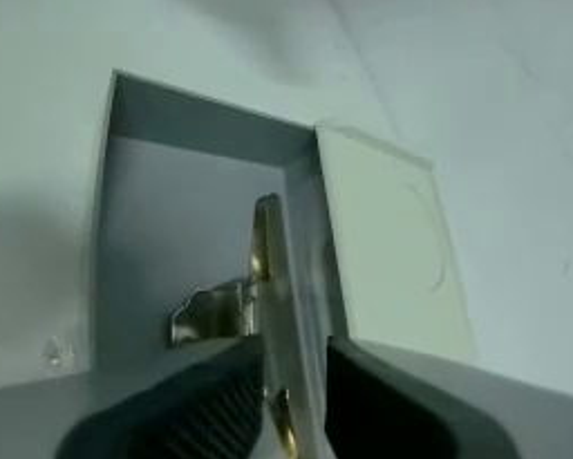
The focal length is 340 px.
**The point at <108, 10> or the point at <379, 14>, farther from camera?**
point at <379, 14>

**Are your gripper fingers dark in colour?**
Yes, they're black.

**Compute the norm of the vector from the spot near <166, 195> to the point at <368, 189>. (in mm) Leave out the unit.**
126

**closest to cam between the spot near <166, 195> and the point at <274, 202>?**
spot near <166, 195>

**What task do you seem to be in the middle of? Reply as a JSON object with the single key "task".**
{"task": "picking up or placing a shiny metal object at an open box"}

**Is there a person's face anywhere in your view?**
No, there is no face in view.

